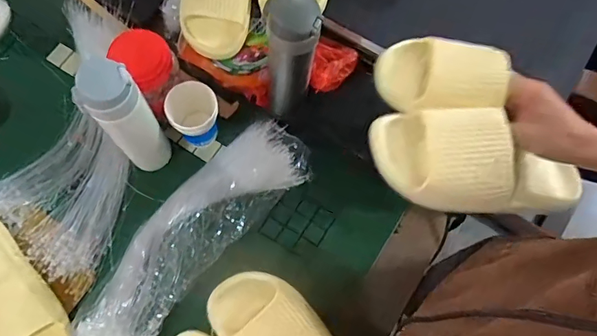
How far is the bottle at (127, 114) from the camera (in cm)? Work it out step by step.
Endpoints: (79, 64), (170, 158)
Real size ≈ 17.3 cm
Size in pixels = √((170 - 79)² + (158 - 64)²) = 131 px
Focal length ≈ 430 px
Distance = focal length · real size / size in pixels = 430 · 17.3 / 131 = 56.8 cm
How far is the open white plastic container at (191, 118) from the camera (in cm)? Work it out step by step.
Endpoints: (193, 80), (193, 146)
Real size ≈ 9.8 cm
Size in pixels = 146 - 80 = 66 px
Distance = focal length · real size / size in pixels = 430 · 9.8 / 66 = 63.8 cm
